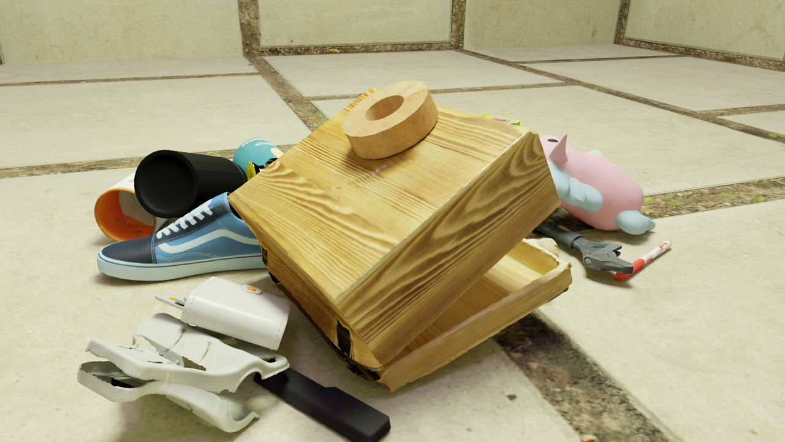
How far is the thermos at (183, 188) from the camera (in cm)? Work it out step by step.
Edge pixels: (140, 205), (232, 161)
Physical size across the line of sight: about 14.4 cm
Size in pixels = sqrt((232 - 140)^2 + (205 - 161)^2) = 102 px
Focal length: about 560 px
Distance = focal length * physical size / size in pixels = 560 * 14.4 / 102 = 79.1 cm
